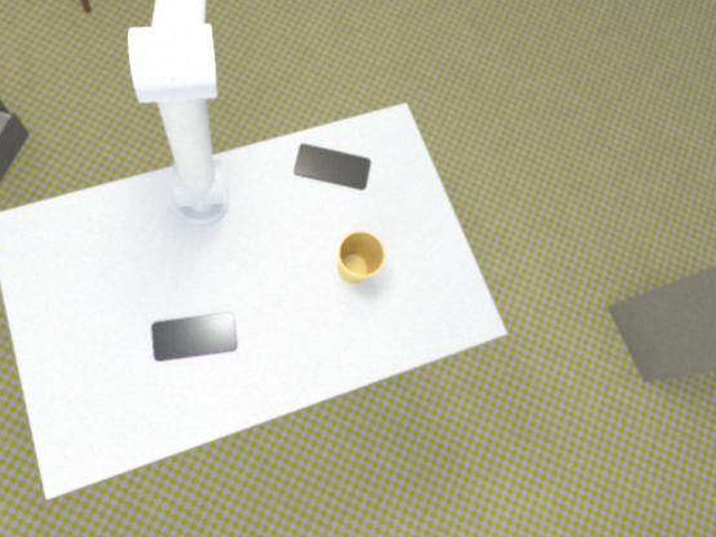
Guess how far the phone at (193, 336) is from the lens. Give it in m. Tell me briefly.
Approximately 1.17 m.
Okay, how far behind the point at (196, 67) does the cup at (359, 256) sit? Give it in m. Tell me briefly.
About 0.61 m further away.
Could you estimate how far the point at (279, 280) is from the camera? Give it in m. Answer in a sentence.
The depth is 1.24 m.
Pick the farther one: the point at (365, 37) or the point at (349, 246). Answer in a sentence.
That would be the point at (365, 37).
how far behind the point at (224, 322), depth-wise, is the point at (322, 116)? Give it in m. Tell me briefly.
Estimated 1.18 m.
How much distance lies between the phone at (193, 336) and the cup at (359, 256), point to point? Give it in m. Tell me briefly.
Around 0.36 m, point to point.
